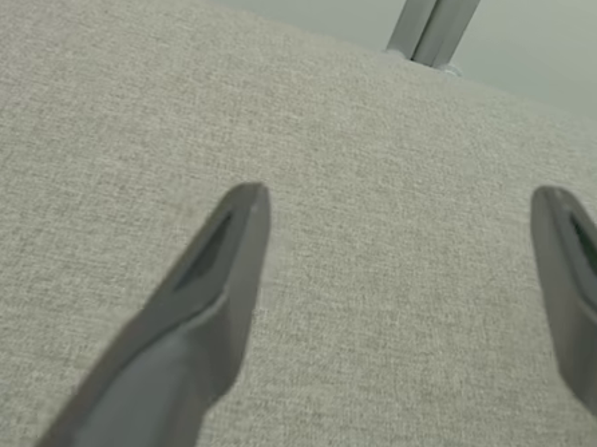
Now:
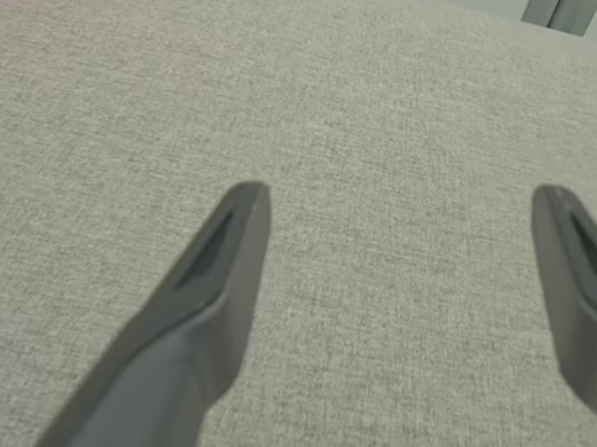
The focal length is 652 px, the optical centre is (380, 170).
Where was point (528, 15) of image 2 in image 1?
[391, 47]
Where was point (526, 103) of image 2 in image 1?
[350, 138]
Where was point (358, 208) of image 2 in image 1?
[139, 254]
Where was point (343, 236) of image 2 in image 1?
[116, 286]
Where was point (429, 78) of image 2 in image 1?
[249, 109]
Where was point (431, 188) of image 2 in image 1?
hidden
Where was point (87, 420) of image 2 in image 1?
on the gripper
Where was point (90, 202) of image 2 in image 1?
out of view
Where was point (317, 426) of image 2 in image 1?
out of view
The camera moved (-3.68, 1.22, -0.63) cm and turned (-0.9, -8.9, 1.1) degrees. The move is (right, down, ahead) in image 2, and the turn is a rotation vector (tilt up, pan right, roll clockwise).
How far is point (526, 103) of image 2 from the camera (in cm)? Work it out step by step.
In image 1: (350, 138)
Lens distortion: small
Corrected for the turn = (350, 138) rotated by (0.9, 8.9, -1.1) degrees = (451, 127)
Parallax in x = 451 - 526 = -75 px
Pixels from centre = 451 - 380 = 71 px
Depth = (focal length * move right - pixels from centre * move ahead) / parallax = (652 * (-3.68) - 71 * (-0.63)) / (-75) = (-2399.36 - (-44.73)) / (-75) = -2354.63 / (-75) = 31.4 cm
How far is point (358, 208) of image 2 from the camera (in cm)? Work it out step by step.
In image 1: (139, 254)
Lens distortion: small
Corrected for the turn = (139, 254) rotated by (0.9, 8.9, -1.1) degrees = (250, 244)
Parallax in x = 250 - 358 = -108 px
Pixels from centre = 250 - 380 = -130 px
Depth = (focal length * move right - pixels from centre * move ahead) / parallax = (652 * (-3.68) - (-130) * (-0.63)) / (-108) = (-2399.36 - 81.9) / (-108) = -2481.26 / (-108) = 23.0 cm
